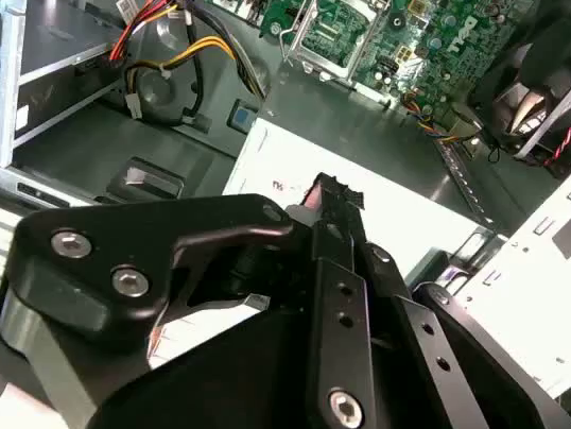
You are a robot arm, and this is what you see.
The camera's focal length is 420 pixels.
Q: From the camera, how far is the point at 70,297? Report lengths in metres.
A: 0.068 m
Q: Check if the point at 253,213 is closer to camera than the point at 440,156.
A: yes
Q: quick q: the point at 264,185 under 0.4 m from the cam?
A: yes
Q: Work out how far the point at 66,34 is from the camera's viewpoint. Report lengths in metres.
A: 0.271 m
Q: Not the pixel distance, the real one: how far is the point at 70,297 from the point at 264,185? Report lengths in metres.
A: 0.154 m
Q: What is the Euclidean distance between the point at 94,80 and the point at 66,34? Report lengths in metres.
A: 0.031 m
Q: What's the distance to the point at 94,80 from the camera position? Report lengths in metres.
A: 0.292 m
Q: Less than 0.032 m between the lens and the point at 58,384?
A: no
